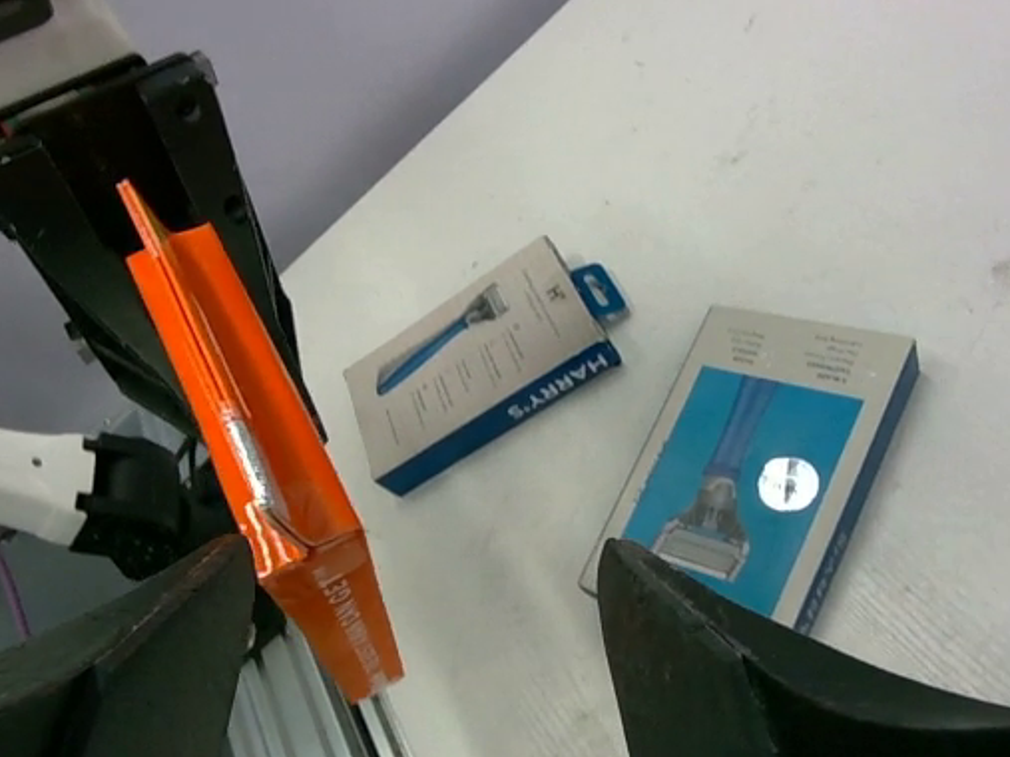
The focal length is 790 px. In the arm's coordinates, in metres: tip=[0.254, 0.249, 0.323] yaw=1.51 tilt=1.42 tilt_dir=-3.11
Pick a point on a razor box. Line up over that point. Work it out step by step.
Razor box: pixel (752, 481)
Spot straight below the gripper: (762, 753)
Error right in the picture ≈ 0.028 m
Error up in the picture ≈ 0.130 m
Picture right, in the arm's axes = (cos(yaw), sin(yaw)) = (cos(1.51), sin(1.51)) = (0.061, 0.998)
Picture up, in the arm's axes = (-sin(yaw), cos(yaw)) = (-0.998, 0.061)
Move = error right × picture right + error up × picture up = 0.028 × (0.061, 0.998) + 0.130 × (-0.998, 0.061) = (-0.128, 0.036) m
Target = tip + move = (0.254, 0.249) + (-0.128, 0.036) = (0.126, 0.285) m
Distance to move = √((-0.128)² + 0.036²) = 0.133 m
Lined up already (within 0.02 m)? 0.133 ≥ 0.02, so no
